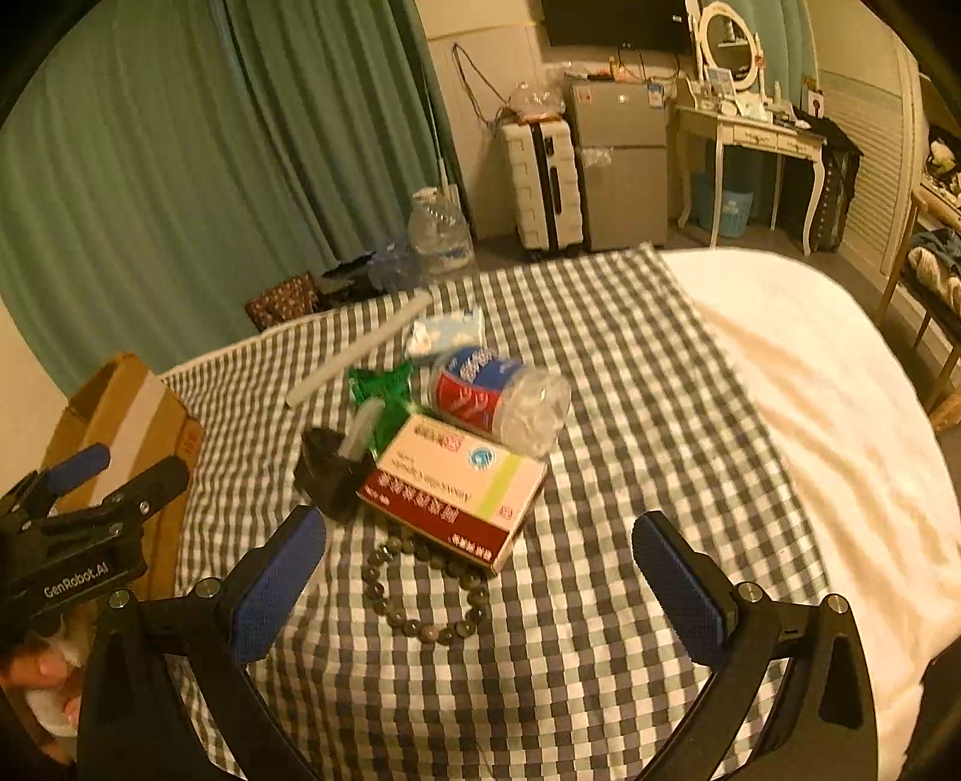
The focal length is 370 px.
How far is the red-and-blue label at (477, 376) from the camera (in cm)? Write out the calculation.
Real size ≈ 5.0 cm
Opposite edges: (458, 419), (490, 350)
Apparent size = √((490 − 458)² + (419 − 350)²) = 76 px
Depth = focal length × real size ÷ apparent size = 370 × 5.0 ÷ 76 = 24.3 cm
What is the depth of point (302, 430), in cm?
31.0
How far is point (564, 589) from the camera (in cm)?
19.4
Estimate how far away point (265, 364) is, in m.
0.38
